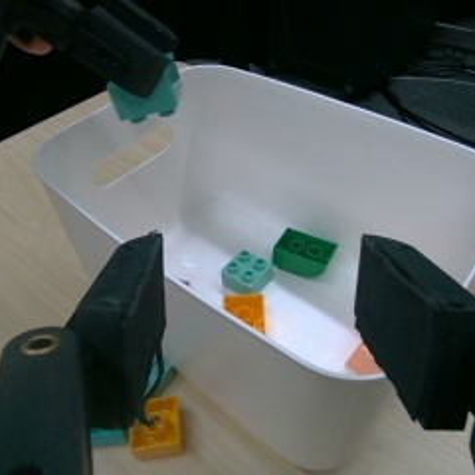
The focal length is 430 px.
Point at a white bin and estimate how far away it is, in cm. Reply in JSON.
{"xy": [270, 159], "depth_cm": 37.2}
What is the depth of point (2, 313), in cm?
37.1
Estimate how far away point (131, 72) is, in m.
0.194
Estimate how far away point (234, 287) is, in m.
0.365
